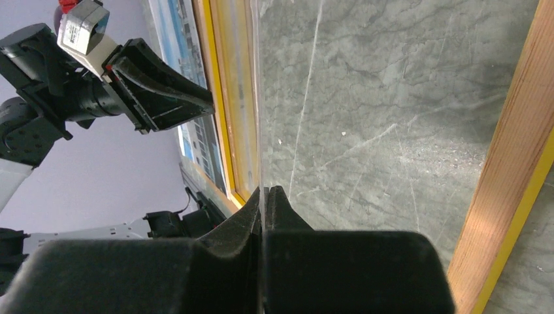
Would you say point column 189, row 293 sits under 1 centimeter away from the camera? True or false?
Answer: False
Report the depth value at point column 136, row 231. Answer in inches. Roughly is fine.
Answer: 22
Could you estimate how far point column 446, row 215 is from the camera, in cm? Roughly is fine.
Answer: 16
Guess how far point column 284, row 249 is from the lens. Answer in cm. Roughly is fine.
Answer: 3
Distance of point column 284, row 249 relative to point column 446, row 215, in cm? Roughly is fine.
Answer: 15
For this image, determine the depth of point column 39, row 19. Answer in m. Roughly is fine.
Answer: 0.63
